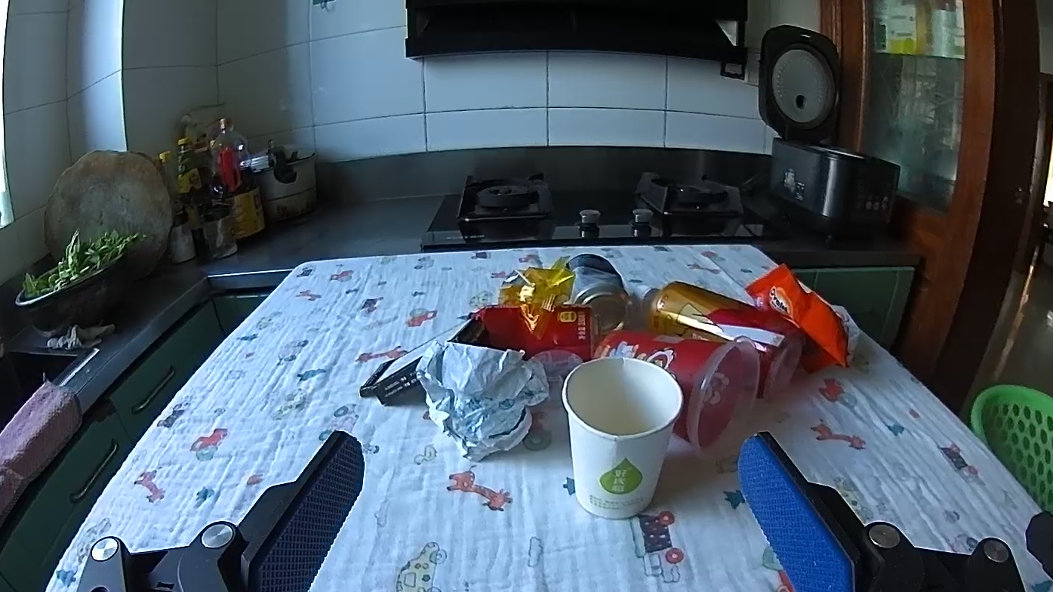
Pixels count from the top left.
What would the white paper cup measure tip to tip?
Options: 5 cm | 10 cm
=> 10 cm
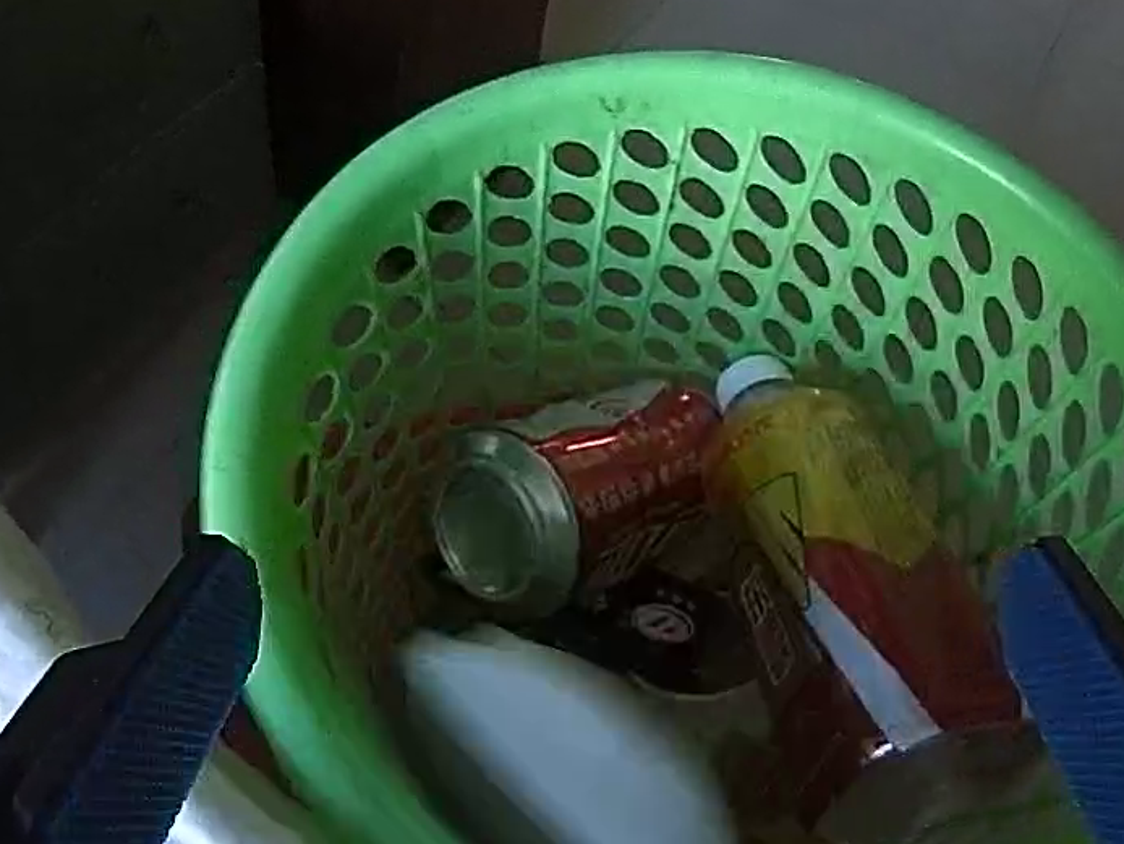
What would the can at pixel (556, 502) measure tip to tip?
Options: 5 cm | 9 cm
=> 9 cm
